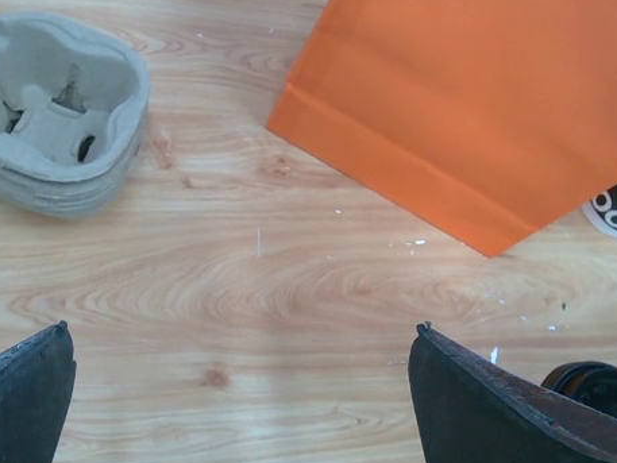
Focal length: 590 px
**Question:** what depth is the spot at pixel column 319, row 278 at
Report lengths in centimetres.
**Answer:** 42

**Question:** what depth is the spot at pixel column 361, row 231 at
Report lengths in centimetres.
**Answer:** 45

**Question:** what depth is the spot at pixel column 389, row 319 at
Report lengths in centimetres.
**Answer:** 43

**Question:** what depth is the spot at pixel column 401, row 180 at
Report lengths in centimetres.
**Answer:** 45

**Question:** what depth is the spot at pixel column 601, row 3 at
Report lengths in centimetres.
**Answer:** 30

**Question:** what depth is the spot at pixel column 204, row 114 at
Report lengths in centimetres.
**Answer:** 45

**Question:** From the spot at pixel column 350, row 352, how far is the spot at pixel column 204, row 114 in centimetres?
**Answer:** 21

